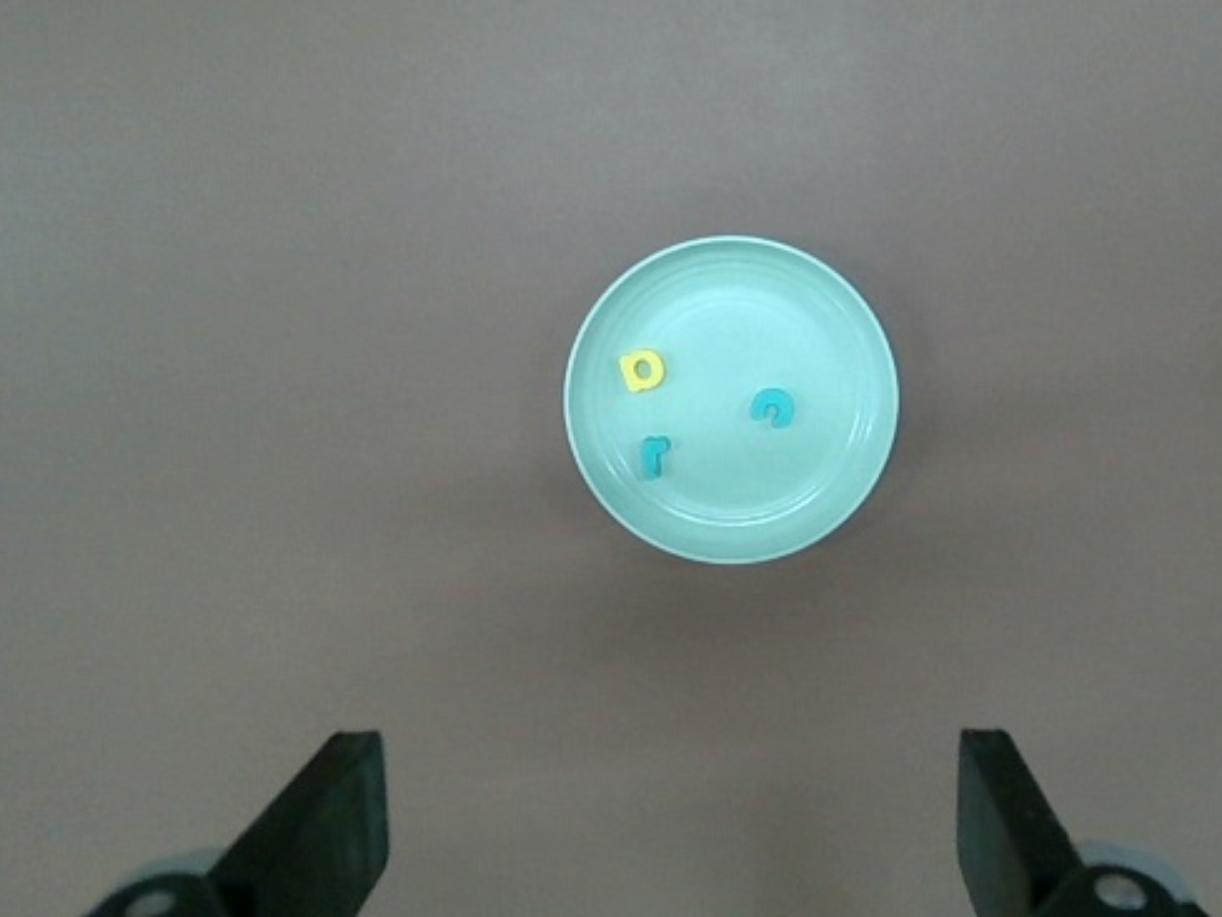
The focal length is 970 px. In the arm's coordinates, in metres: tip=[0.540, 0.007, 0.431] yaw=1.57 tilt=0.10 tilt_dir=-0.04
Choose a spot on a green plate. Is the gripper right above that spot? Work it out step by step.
Green plate: pixel (732, 397)
Going straight down, the gripper lands at: (722, 353)
Error right in the image ≈ 0.005 m
Error up in the image ≈ -0.027 m
Image right, in the arm's axes = (cos(yaw), sin(yaw)) = (cos(1.57), sin(1.57)) = (0.001, 1.000)
Image up, in the arm's axes = (-sin(yaw), cos(yaw)) = (-1.000, 0.001)
Move = error right · image right + error up · image up = 0.005 · (0.001, 1.000) + (-0.027) · (-1.000, 0.001) = (0.027, 0.005) m
New position = tip + move = (0.540, 0.007) + (0.027, 0.005) = (0.567, 0.012) m
Distance to move = √(0.027² + 0.005²) = 0.027 m
Lined up (within 0.02 m)? 0.027 ≥ 0.02, so no
